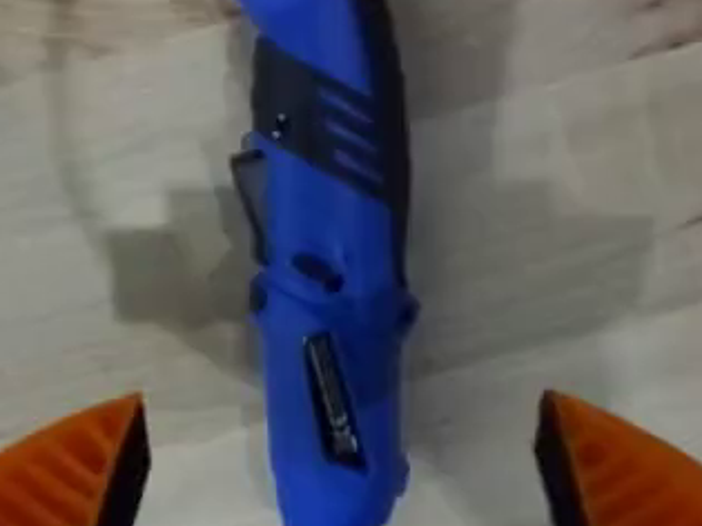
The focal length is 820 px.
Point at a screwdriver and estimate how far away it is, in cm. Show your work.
Pixel: (324, 324)
Opposite edges: (250, 299), (408, 291)
Apparent size = √((408 − 250)² + (299 − 291)²) = 158 px
True size ≈ 5.1 cm
Distance from the camera = focal length × true size ÷ apparent size = 820 × 5.1 ÷ 158 = 26.5 cm
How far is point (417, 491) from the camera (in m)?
0.328
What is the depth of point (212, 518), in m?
0.326
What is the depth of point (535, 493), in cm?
33.2
